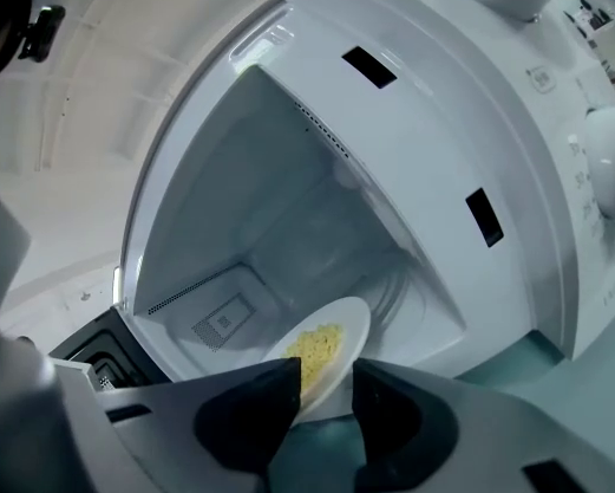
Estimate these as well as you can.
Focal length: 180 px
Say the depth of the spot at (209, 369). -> Around 20.9 centimeters
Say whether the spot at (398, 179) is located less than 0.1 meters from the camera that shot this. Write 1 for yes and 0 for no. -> 1
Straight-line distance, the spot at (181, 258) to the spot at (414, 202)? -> Around 22.7 centimeters
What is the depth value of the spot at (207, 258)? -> Around 25.1 centimeters
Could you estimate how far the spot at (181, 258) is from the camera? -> Around 18.7 centimeters
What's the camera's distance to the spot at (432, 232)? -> Around 6.3 centimeters
